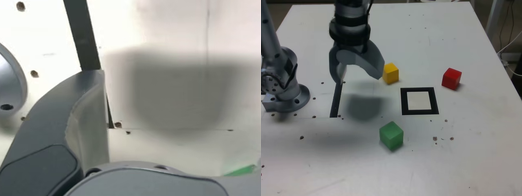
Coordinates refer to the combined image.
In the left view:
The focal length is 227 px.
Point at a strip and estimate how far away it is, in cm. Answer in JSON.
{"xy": [81, 26], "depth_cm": 19.5}
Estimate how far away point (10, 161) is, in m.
0.07
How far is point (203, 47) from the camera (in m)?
0.18
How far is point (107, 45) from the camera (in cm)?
19.9
